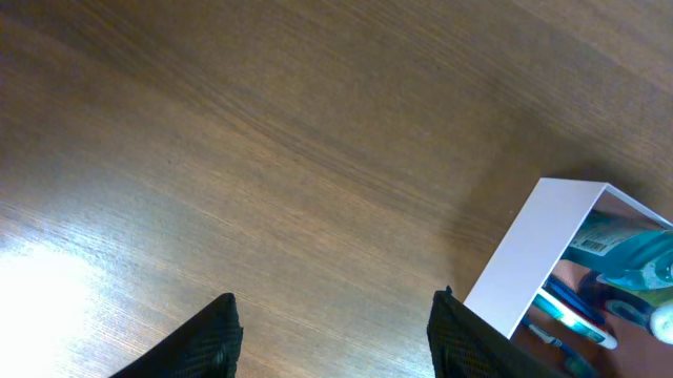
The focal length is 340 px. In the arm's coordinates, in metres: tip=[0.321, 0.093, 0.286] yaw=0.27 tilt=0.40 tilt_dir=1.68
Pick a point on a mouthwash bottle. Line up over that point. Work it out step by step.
Mouthwash bottle: pixel (620, 247)
Where the gripper would land: (319, 203)
Gap right in the picture ~ 0.274 m
Gap up in the picture ~ -0.028 m
Picture right, in the arm's axes = (cos(yaw), sin(yaw)) = (cos(0.27), sin(0.27)) = (0.964, 0.267)
Picture up, in the arm's axes = (-sin(yaw), cos(yaw)) = (-0.267, 0.964)
Move = gap right * picture right + gap up * picture up = 0.274 * (0.964, 0.267) + (-0.028) * (-0.267, 0.964) = (0.272, 0.046) m
New position = tip + move = (0.321, 0.093) + (0.272, 0.046) = (0.593, 0.139) m
Length of the move = sqrt(0.272**2 + 0.046**2) = 0.276 m
Lined up to begin with (within 0.02 m)? 0.276 >= 0.02, so no
